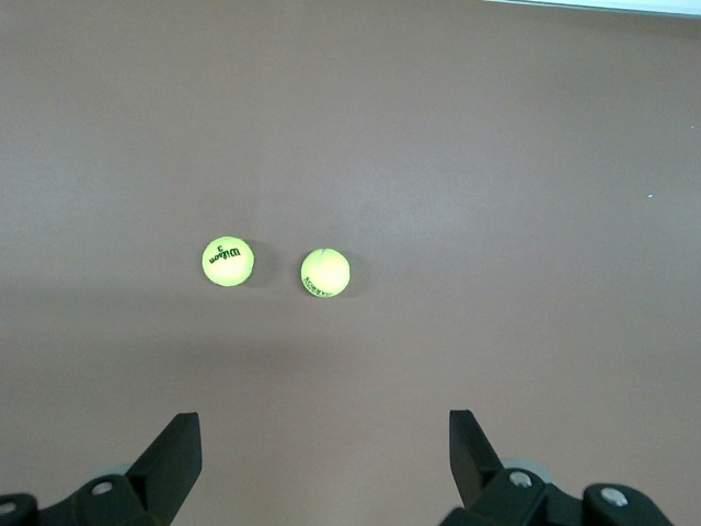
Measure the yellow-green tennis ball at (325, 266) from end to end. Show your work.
Actual size ≈ 6.5 cm
Opposite edges: (325, 249), (325, 297)
Size in the image = 297 − 249 = 48 px
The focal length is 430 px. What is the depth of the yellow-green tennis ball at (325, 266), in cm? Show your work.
Distance = focal length × actual size / size in the image = 430 × 6.5 / 48 = 58.2 cm
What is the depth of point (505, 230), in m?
0.627
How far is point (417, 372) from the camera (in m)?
0.633
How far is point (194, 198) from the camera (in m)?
0.610
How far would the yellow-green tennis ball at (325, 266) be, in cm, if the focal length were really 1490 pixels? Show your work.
Distance = focal length × actual size / size in the image = 1490 × 6.5 / 48 = 201.8 cm
